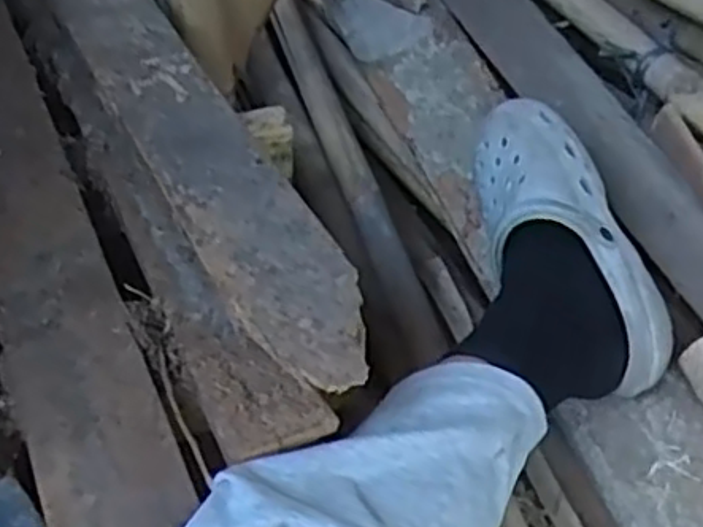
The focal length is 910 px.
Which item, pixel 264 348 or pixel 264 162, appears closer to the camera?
pixel 264 348

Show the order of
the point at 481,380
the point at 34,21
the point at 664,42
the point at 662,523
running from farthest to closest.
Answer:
the point at 664,42, the point at 34,21, the point at 662,523, the point at 481,380

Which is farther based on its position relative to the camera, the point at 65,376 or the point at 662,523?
the point at 662,523

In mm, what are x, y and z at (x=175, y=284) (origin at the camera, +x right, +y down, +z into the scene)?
(-120, 15, 625)

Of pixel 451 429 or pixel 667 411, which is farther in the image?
pixel 667 411

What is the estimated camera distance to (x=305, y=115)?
1.053 metres

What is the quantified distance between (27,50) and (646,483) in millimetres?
660

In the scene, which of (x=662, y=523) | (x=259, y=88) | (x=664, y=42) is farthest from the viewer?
(x=259, y=88)

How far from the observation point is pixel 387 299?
905mm

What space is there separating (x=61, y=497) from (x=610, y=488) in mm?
433

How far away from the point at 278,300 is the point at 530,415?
7.63 inches

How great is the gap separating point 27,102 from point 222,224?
0.833ft

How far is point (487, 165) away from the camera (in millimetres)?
814

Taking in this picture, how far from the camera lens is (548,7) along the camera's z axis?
3.541 feet

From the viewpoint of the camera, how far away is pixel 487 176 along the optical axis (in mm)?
818

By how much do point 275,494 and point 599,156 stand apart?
0.477 meters

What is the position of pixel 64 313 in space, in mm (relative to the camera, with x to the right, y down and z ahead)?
(-189, 33, 603)

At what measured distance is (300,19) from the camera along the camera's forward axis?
3.812ft

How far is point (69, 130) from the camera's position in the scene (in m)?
0.761

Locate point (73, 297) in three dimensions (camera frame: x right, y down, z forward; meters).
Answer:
(-0.185, 0.023, 0.611)

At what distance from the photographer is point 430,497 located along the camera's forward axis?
21.22 inches

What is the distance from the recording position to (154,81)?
77.8 centimetres

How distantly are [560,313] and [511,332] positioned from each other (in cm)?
4.0
